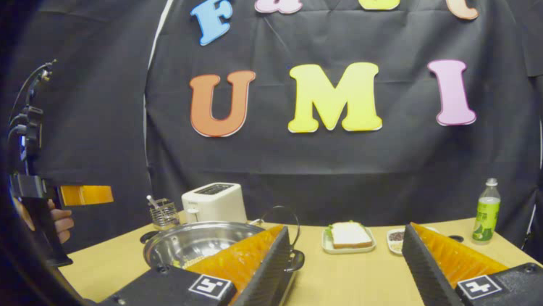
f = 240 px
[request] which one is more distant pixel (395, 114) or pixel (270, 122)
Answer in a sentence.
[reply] Pixel (270, 122) is deeper.
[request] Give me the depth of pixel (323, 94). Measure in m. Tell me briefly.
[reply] Looks like 0.886 metres.
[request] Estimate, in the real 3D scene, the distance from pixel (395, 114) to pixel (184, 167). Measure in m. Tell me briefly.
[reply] About 0.937 metres, straight-line.
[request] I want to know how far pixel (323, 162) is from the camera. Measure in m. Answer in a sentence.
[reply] Its depth is about 0.884 metres.
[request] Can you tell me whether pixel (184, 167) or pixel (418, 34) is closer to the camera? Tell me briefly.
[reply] pixel (418, 34)
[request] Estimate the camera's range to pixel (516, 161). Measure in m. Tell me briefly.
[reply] Roughly 0.556 metres from the viewpoint.
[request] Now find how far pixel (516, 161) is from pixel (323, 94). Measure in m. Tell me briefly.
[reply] Best guess: 0.906 metres.
